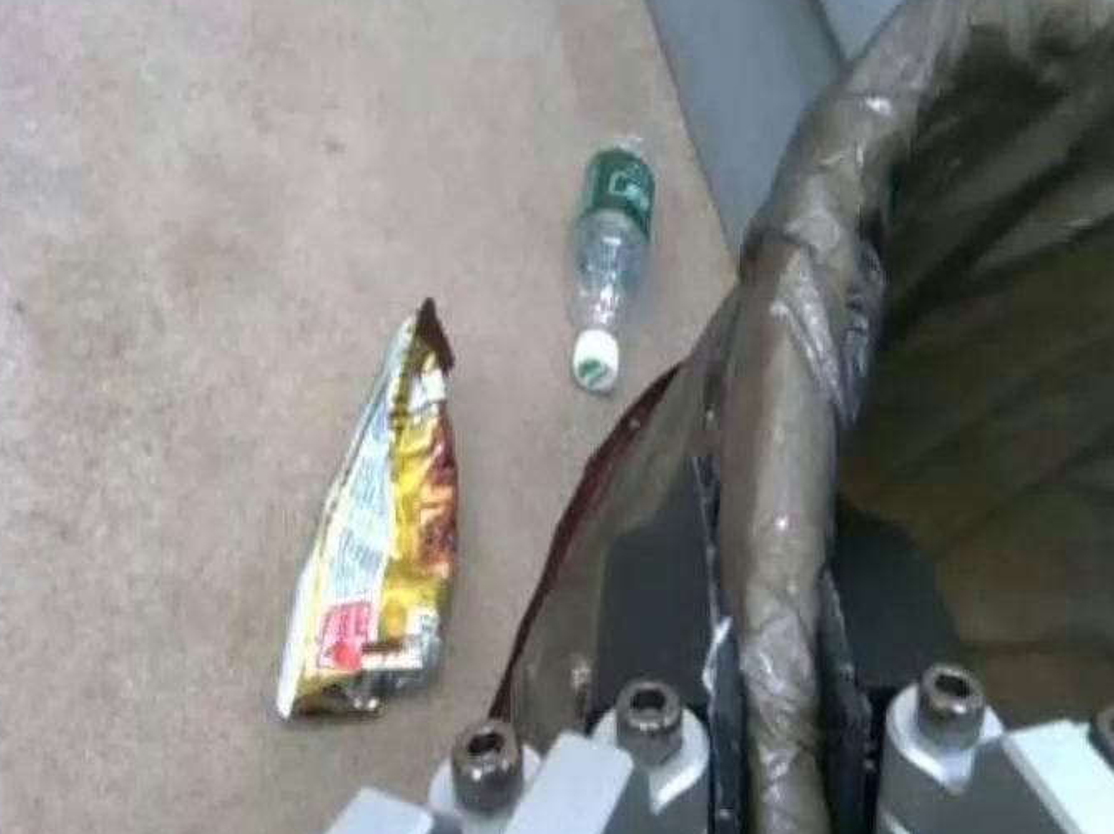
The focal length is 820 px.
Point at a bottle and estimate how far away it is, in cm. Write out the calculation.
Pixel: (611, 255)
Edge pixels: (572, 258), (642, 272)
Span in pixels = √((642 − 572)² + (272 − 258)²) = 71 px
Actual span ≈ 5.3 cm
Distance from the camera = focal length × actual span ÷ span in pixels = 820 × 5.3 ÷ 71 = 61.2 cm
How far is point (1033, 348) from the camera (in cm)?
22.8
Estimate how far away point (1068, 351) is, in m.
0.227
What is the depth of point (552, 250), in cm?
61.8
